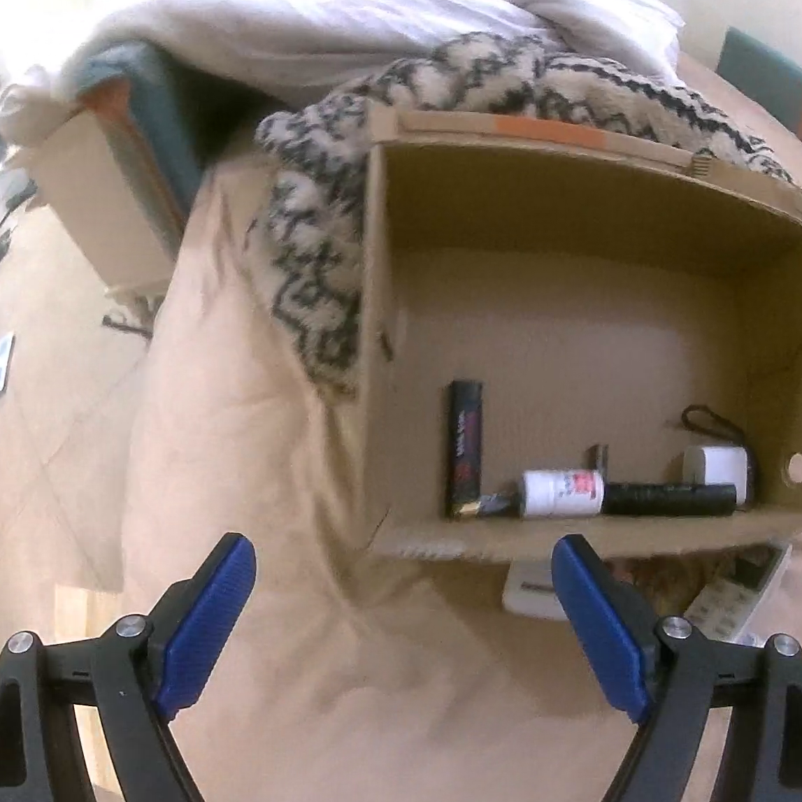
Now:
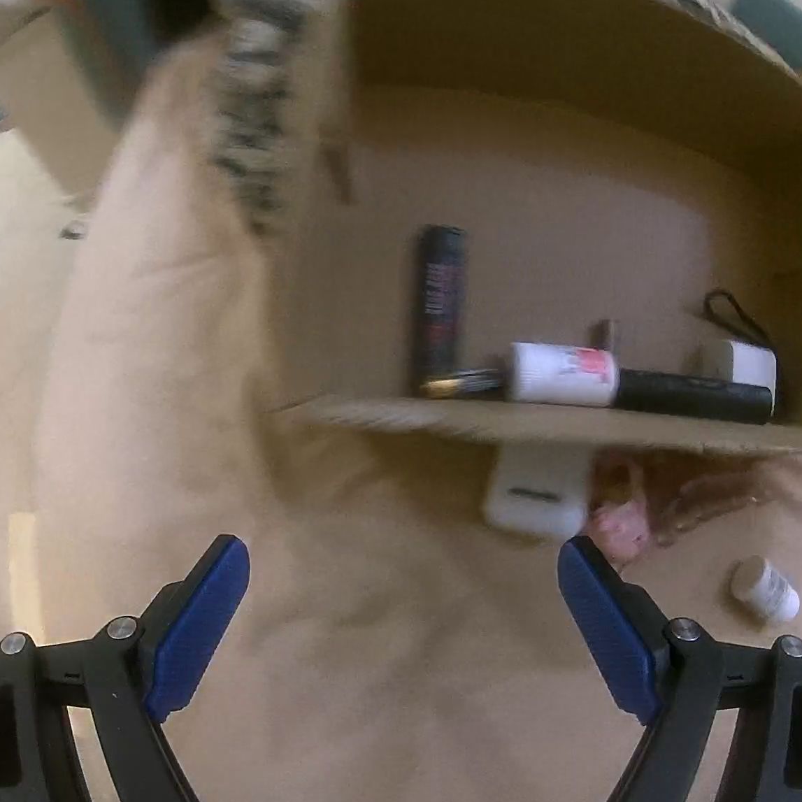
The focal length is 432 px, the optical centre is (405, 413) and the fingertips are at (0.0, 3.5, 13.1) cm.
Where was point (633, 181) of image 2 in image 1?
[621, 312]
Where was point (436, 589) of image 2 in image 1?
[465, 661]
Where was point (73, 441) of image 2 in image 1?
[166, 546]
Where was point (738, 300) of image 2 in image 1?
[712, 408]
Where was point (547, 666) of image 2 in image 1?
[554, 715]
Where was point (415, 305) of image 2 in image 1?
[447, 449]
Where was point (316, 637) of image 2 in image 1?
[375, 696]
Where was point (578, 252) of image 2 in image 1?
[575, 386]
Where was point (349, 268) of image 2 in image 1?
[393, 414]
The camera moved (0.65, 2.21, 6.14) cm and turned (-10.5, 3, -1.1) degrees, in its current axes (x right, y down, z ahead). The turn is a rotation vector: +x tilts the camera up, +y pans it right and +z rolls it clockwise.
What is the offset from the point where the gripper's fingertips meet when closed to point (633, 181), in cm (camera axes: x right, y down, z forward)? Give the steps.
Same point in image 1: (621, 312)
Lens distortion: too large to triangulate
Depth ~ 20.3 cm
Right of the camera ~ 13.6 cm
Down from the camera ~ -13.8 cm
Offset = (right, down, depth) - fingertips = (13.6, -13.8, 20.3) - (0.0, 3.5, 13.1) = (13.6, -17.3, 7.2) cm
Between the fingers? no
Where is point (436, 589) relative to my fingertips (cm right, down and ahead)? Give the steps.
Same point in image 1: (465, 661)
Lens distortion: too large to triangulate
Depth ~ 17.7 cm
Right of the camera ~ 1.4 cm
Down from the camera ~ 7.7 cm
Offset = (right, down, depth) - fingertips = (1.4, 7.7, 17.7) - (0.0, 3.5, 13.1) = (1.4, 4.2, 4.6) cm
Between the fingers? no
